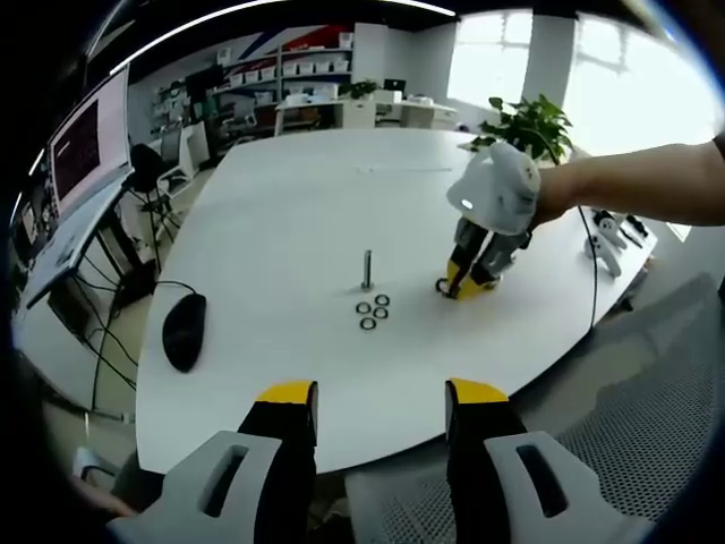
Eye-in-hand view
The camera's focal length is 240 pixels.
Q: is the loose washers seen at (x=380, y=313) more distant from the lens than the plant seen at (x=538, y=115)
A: No
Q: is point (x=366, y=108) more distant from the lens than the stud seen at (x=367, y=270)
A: Yes
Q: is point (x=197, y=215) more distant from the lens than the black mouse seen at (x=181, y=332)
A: Yes
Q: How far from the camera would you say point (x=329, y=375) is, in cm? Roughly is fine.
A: 23cm
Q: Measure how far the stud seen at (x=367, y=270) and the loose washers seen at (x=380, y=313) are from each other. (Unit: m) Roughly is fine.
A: 0.06m
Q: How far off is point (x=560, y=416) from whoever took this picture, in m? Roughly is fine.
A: 0.19m
